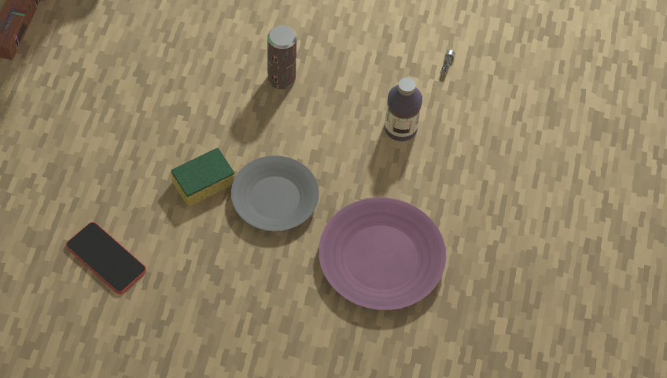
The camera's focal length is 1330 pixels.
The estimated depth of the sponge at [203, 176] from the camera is two hundred thirty-four centimetres.
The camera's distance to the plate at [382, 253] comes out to two hundred thirty-two centimetres.
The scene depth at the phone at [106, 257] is two hundred twenty-nine centimetres.
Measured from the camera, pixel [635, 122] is two hundred forty-nine centimetres away.
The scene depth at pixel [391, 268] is two hundred thirty centimetres.
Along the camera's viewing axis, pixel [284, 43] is two hundred thirty-eight centimetres out.
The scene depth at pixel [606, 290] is two hundred thirty centimetres.
